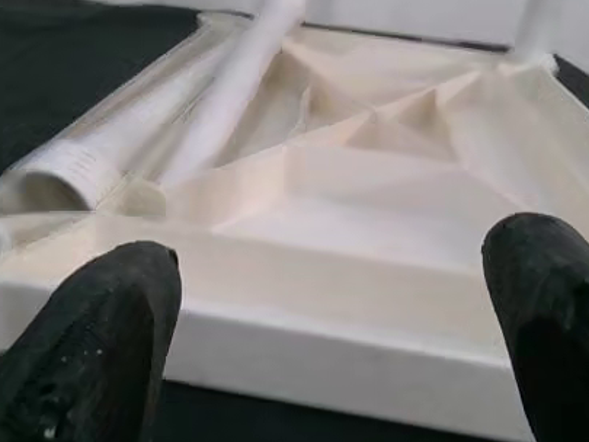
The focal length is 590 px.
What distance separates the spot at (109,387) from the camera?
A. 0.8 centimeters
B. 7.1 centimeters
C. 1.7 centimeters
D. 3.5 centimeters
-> B
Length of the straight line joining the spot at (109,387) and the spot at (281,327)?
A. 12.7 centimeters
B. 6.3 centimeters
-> A
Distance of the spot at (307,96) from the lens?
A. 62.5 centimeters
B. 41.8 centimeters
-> B
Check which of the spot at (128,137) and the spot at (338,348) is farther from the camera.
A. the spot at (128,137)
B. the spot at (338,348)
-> A
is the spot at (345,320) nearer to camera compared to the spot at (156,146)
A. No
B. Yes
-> B
